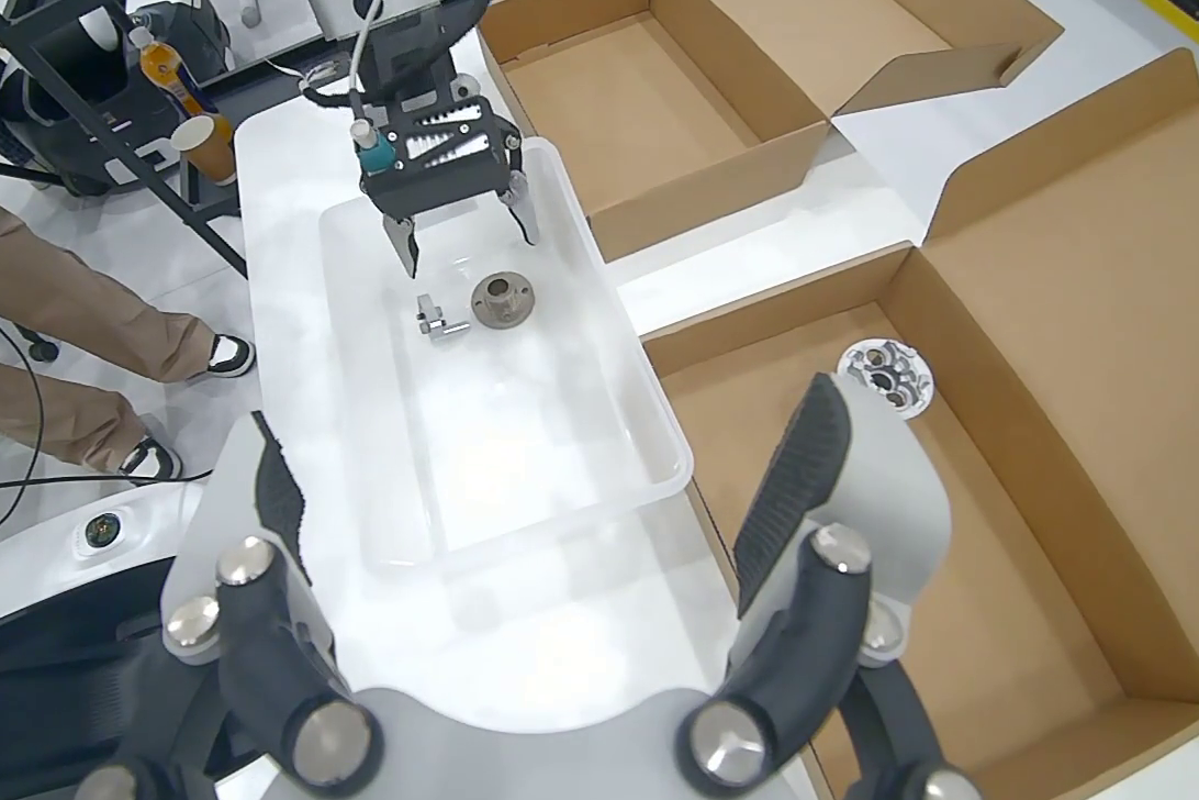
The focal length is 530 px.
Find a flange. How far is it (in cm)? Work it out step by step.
Pixel: (496, 299)
Edge pixels: (475, 315), (531, 286)
Apparent size = sqrt((531 - 475)^2 + (315 - 286)^2) = 63 px
True size: about 5.4 cm
Depth = focal length * true size / apparent size = 530 * 5.4 / 63 = 45.4 cm
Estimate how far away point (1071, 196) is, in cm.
31.3
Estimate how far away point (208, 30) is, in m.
1.28
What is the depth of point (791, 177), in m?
0.45
